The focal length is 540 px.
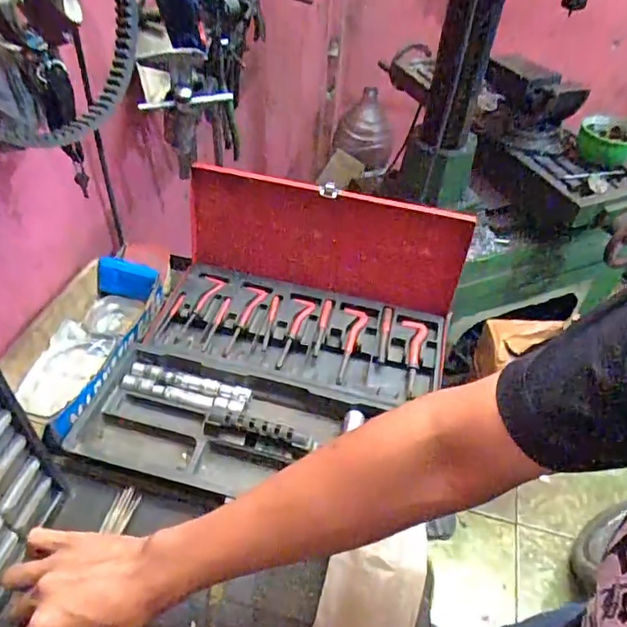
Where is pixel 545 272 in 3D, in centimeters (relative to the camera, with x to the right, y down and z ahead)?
(54.7, -9.6, 126.3)

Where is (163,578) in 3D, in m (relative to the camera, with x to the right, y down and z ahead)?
(-0.111, 0.197, 0.398)

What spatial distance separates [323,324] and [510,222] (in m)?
0.66

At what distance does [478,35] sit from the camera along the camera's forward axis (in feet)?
3.25

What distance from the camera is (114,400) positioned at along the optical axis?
0.62 m

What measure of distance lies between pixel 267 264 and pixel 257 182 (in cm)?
12.6

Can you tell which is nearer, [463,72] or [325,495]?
[325,495]

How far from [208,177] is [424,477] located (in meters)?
0.53

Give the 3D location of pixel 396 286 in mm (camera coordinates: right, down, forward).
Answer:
(117, -39, 755)

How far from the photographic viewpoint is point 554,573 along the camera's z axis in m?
1.25

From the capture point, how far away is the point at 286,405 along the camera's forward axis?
0.64 metres

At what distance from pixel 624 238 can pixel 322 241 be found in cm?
68.7

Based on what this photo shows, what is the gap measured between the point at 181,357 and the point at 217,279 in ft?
0.50

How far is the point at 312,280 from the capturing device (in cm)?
76.2

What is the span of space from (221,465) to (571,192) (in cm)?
91.6

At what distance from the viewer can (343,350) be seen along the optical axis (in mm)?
706

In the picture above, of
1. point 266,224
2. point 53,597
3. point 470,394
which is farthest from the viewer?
point 266,224

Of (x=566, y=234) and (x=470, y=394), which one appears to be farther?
(x=566, y=234)

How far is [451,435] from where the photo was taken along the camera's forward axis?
33.3 cm

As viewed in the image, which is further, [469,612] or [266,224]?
[469,612]

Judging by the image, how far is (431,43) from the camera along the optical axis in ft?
6.45

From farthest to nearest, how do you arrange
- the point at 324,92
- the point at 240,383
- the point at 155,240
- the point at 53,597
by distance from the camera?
the point at 324,92 > the point at 155,240 > the point at 240,383 > the point at 53,597

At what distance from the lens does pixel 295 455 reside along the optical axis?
23.63 inches
